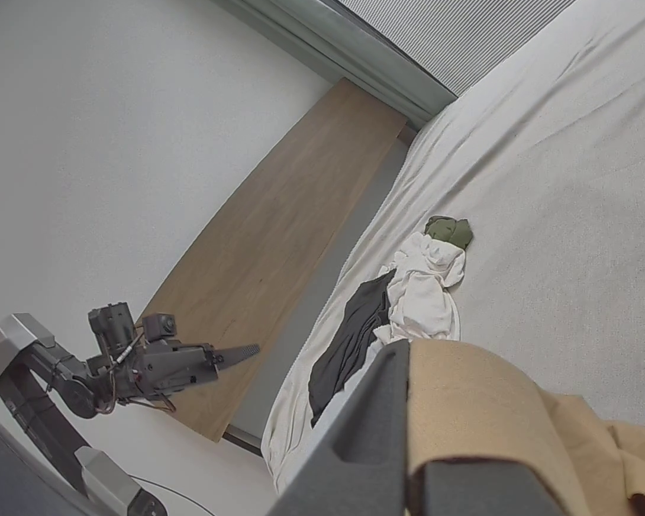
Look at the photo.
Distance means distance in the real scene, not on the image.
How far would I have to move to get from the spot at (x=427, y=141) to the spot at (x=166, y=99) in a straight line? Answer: 1103 mm.
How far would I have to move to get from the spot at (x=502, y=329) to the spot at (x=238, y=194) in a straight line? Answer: 984 mm.
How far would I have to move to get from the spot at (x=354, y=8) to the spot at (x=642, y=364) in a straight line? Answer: 1581 mm.
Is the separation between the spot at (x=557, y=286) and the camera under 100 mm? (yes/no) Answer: No.
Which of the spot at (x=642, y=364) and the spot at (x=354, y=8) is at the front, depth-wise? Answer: The spot at (x=642, y=364).
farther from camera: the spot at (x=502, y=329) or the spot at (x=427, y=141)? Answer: The spot at (x=427, y=141).
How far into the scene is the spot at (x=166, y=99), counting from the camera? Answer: 1148 mm.
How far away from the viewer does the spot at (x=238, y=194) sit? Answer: 1106 mm.
